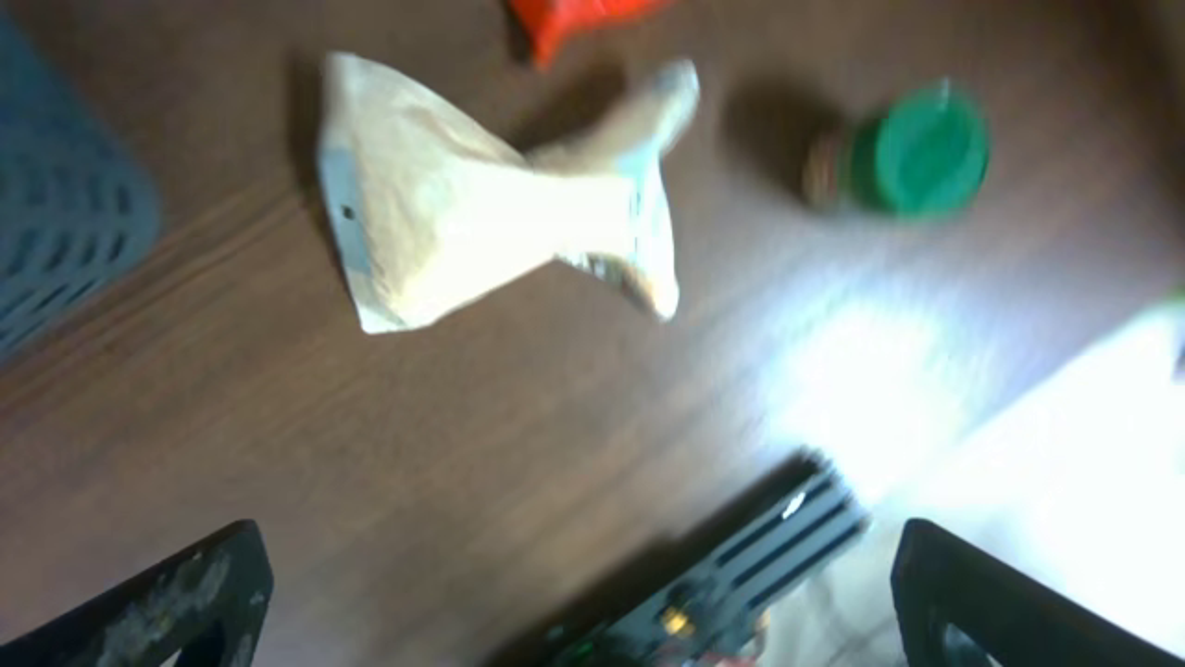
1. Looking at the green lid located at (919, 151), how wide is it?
2.9 inches.
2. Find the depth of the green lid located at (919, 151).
12.3 inches.
